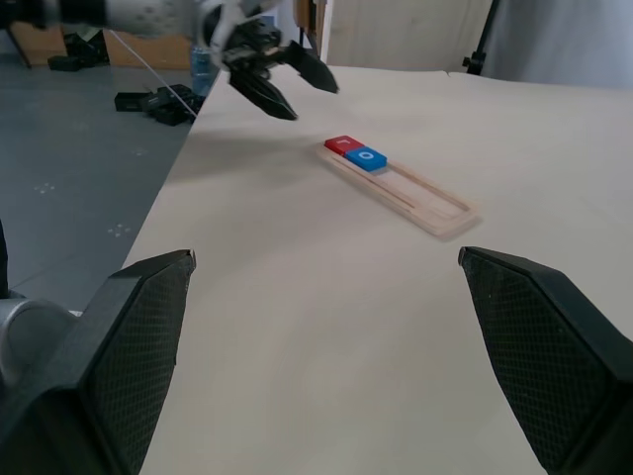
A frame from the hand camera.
<question>What's the distance to the point at (147, 17) from the camera position?
(a) 17.3 cm
(b) 81.7 cm
(c) 37.6 cm
(d) 7.9 cm</question>
<answer>(c)</answer>
<question>How much farther into the scene does the tray located at (432, 205) lie than the point at (552, 272)?
(a) 28.2 cm
(b) 15.8 cm
(c) 8.9 cm</question>
<answer>(a)</answer>
<question>Please tell me the depth of the point at (59, 21) as seen from the camera.
(a) 37.7 cm
(b) 81.9 cm
(c) 17.3 cm
(d) 8.0 cm</question>
<answer>(a)</answer>
<question>I'd like to know which is nearer the camera: the point at (555, 390) or the point at (223, 29).
(a) the point at (555, 390)
(b) the point at (223, 29)</question>
<answer>(a)</answer>
<question>Straight-line distance, the point at (555, 390) to the tray located at (432, 205)?
(a) 51.1 cm
(b) 30.4 cm
(c) 85.7 cm</question>
<answer>(b)</answer>
<question>Not the pixel distance, the real one: how far is the point at (147, 17) from the point at (59, 21)?
(a) 18.1 cm
(b) 12.5 cm
(c) 26.1 cm
(d) 8.7 cm</question>
<answer>(d)</answer>
<question>Which is nearer to us in this shot, the point at (178, 299) or the point at (161, 24)?
(a) the point at (161, 24)
(b) the point at (178, 299)</question>
<answer>(b)</answer>
